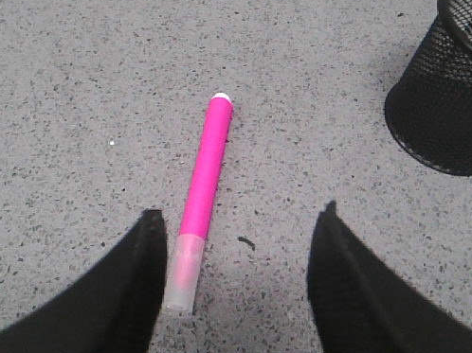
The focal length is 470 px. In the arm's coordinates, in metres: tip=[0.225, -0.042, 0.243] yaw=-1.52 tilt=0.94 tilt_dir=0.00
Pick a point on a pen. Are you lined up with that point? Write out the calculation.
Pen: at (205, 195)
Going straight down, the gripper lands at: (211, 329)
Gap right in the image: about -0.007 m
Gap up in the image: about 0.065 m
Image right, in the arm's axes = (cos(yaw), sin(yaw)) = (cos(-1.52), sin(-1.52)) = (0.051, -0.999)
Image up, in the arm's axes = (-sin(yaw), cos(yaw)) = (0.999, 0.051)
Move = gap right * image right + gap up * image up = -0.007 * (0.051, -0.999) + 0.065 * (0.999, 0.051) = (0.065, 0.010) m
New position = tip + move = (0.225, -0.042) + (0.065, 0.010) = (0.290, -0.032) m
Distance to move = sqrt(0.065^2 + 0.010^2) = 0.066 m
Lined up (within 0.02 m)? 0.066 >= 0.02, so no
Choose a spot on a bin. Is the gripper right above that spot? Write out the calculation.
Bin: at (468, 81)
Going straight down, the gripper lands at: (211, 329)
Gap right in the image: about 0.124 m
Gap up in the image: about 0.111 m
Image right, in the arm's axes = (cos(yaw), sin(yaw)) = (cos(-1.52), sin(-1.52)) = (0.051, -0.999)
Image up, in the arm's axes = (-sin(yaw), cos(yaw)) = (0.999, 0.051)
Move = gap right * image right + gap up * image up = 0.124 * (0.051, -0.999) + 0.111 * (0.999, 0.051) = (0.117, -0.118) m
New position = tip + move = (0.225, -0.042) + (0.117, -0.118) = (0.342, -0.160) m
Distance to move = sqrt(0.117^2 + (-0.118)^2) = 0.166 m
Lined up (within 0.02 m)? 0.166 >= 0.02, so no
